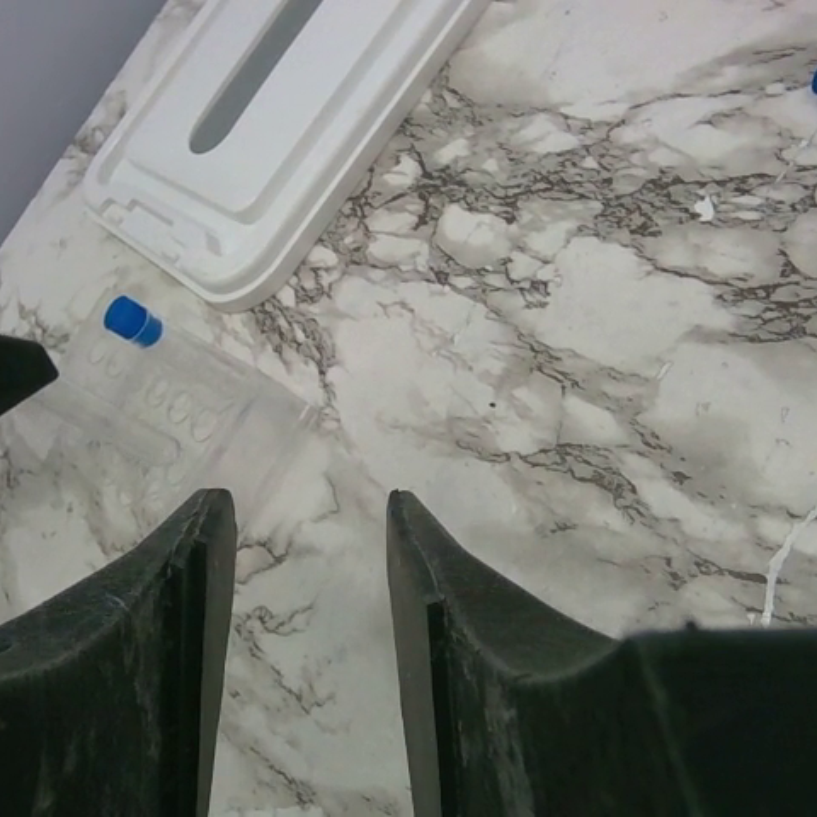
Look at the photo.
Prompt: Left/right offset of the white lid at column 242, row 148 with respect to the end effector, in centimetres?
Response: Left 4 cm.

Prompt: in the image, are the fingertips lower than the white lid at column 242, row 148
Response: Yes.

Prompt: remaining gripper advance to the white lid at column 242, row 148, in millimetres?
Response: ~261 mm.

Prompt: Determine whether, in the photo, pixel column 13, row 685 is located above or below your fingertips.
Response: Below.

